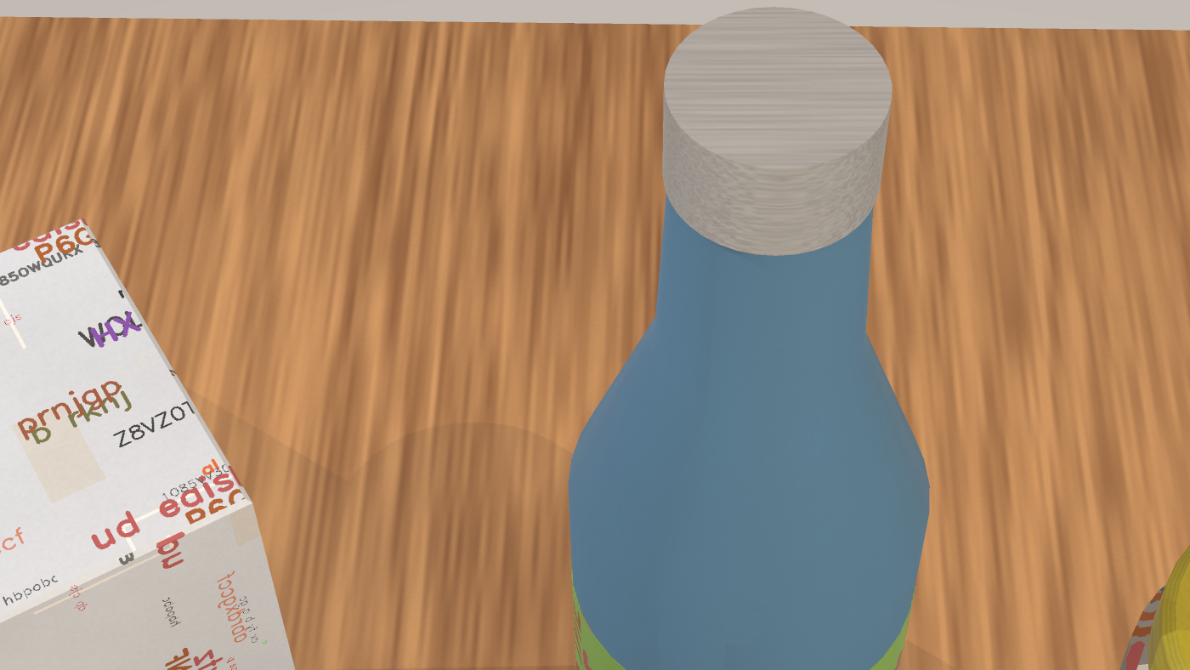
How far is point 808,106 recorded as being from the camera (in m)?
0.275

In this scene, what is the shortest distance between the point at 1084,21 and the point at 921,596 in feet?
4.746

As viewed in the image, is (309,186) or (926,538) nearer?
(926,538)

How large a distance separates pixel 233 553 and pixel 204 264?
0.793 feet

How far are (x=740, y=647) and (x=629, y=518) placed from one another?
0.027 meters

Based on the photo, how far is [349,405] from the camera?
1.753ft

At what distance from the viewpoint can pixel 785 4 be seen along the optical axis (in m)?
1.878

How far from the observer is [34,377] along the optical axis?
34.2 centimetres

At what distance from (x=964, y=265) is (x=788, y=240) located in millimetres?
290

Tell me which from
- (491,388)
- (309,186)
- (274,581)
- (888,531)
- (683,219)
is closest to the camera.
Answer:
(683,219)

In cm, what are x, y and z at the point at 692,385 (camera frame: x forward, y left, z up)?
(31.0, -1.4, -0.7)

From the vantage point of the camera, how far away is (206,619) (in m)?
0.342

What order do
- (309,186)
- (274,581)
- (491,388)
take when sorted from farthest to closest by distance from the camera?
(309,186) → (491,388) → (274,581)

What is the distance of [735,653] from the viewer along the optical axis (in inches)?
13.19

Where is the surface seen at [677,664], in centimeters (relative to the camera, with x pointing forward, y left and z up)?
(34.3, -1.3, -5.4)

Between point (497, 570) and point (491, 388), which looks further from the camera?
point (491, 388)

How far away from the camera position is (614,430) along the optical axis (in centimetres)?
33.2

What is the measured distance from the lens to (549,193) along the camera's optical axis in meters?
0.578

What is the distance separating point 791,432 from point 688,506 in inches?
0.84

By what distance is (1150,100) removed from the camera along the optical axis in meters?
0.597

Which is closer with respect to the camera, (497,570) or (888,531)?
(888,531)

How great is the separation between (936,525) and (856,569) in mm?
184

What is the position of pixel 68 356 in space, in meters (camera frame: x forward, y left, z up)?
(0.344, 0.086, -0.004)
